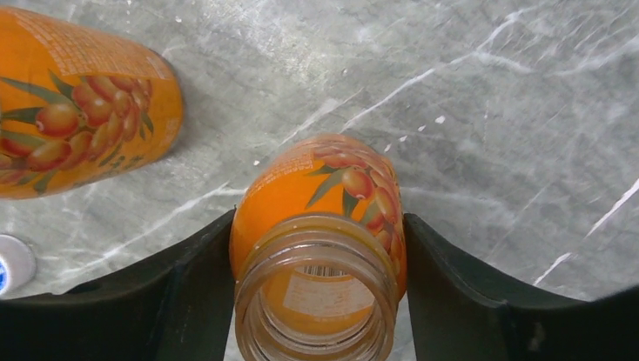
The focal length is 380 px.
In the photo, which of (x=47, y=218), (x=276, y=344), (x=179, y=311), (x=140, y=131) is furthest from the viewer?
(x=47, y=218)

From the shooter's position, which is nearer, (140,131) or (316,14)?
(140,131)

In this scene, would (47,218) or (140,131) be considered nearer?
(140,131)

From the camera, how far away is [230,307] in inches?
5.01

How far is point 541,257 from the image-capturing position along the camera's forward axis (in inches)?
7.76

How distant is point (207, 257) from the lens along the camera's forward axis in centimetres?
10.6

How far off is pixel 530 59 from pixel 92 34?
19.0cm

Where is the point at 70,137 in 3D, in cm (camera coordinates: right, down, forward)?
(-7.8, -1.4, 12.1)

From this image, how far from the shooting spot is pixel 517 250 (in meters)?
0.197

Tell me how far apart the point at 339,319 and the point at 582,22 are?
6.99 inches

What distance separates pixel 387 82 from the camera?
0.184m

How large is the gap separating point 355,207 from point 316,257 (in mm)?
21

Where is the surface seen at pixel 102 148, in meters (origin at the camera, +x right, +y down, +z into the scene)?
(-0.076, -0.011, 0.135)

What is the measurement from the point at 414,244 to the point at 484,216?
0.094 metres

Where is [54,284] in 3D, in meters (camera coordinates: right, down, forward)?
(-0.149, 0.059, 0.219)

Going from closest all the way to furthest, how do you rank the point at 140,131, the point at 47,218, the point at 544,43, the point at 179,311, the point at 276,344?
the point at 179,311 → the point at 276,344 → the point at 140,131 → the point at 544,43 → the point at 47,218

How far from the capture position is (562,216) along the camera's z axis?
7.54 inches

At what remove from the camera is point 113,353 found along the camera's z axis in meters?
0.064

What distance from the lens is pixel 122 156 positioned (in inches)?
5.93

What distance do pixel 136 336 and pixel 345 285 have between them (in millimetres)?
62

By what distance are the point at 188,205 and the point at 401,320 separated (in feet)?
0.435

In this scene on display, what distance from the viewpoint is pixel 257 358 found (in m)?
0.111

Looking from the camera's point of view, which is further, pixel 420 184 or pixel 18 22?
pixel 420 184
